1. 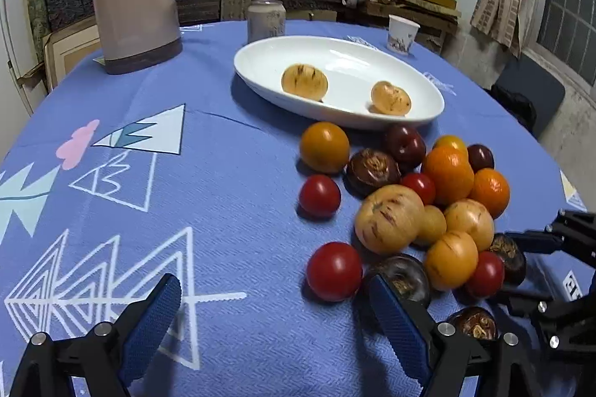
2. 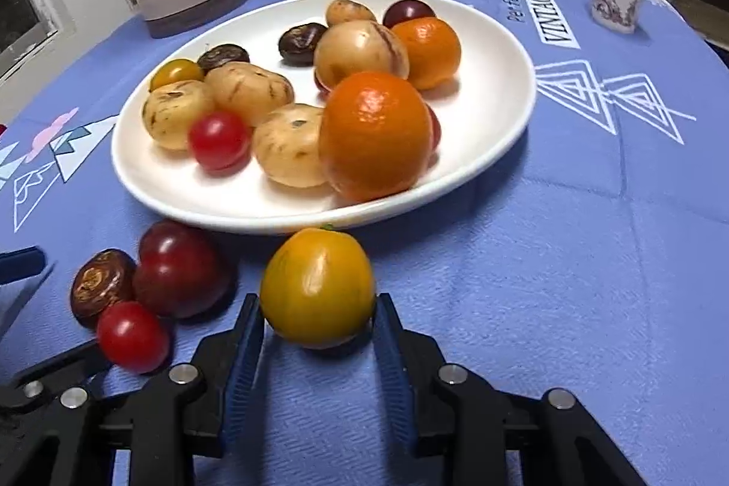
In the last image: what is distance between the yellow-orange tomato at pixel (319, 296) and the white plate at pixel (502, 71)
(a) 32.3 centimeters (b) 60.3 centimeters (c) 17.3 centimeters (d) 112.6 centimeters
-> (c) 17.3 centimeters
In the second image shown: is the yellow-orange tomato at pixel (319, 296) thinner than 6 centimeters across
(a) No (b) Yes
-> (b) Yes
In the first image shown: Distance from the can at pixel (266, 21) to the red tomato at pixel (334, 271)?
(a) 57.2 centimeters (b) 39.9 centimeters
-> (b) 39.9 centimeters
